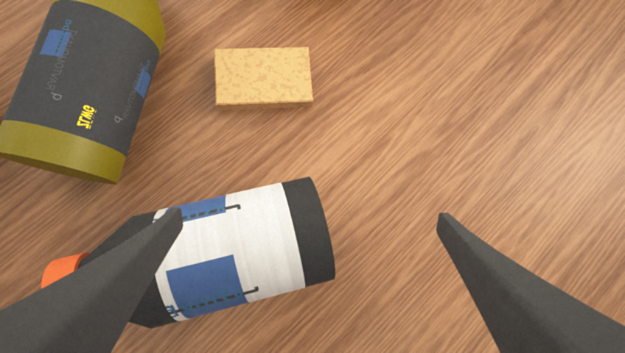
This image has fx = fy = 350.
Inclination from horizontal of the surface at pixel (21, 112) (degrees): 15
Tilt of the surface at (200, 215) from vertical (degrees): 51
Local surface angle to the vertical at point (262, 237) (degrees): 90
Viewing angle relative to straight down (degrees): 13
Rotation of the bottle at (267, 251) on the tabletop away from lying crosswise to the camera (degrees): 14
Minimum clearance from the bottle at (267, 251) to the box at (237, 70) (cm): 5.4
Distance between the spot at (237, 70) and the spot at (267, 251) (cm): 12.0
